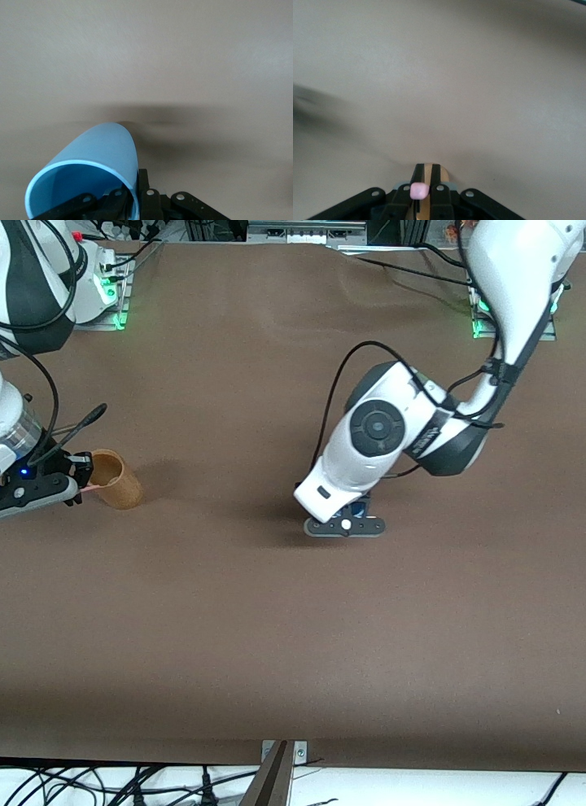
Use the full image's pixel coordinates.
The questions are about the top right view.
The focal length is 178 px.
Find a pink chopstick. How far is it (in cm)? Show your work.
Location: (419, 190)
Opposite edges: (409, 191), (429, 191)
Span in the image = 429 - 409 = 20 px
Real span ≈ 1.3 cm
Depth = focal length * real span / span in the image = 178 * 1.3 / 20 = 11.6 cm
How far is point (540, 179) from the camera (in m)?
0.426
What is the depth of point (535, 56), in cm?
41.7
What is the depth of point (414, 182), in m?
0.122
